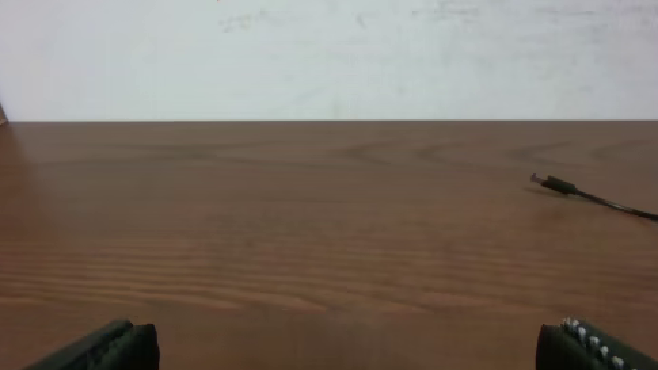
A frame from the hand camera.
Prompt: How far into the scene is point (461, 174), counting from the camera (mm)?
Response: About 478 mm

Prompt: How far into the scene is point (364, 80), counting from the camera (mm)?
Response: About 591 mm

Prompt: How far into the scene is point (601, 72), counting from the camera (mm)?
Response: About 550 mm

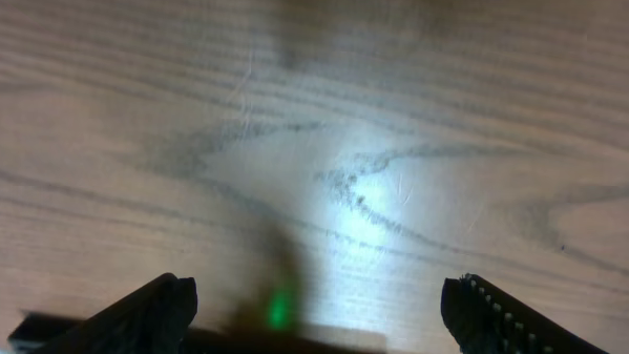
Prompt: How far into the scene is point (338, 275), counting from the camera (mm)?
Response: About 230 mm

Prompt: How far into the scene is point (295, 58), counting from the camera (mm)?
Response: About 159 mm

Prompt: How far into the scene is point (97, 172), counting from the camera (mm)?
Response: About 203 mm

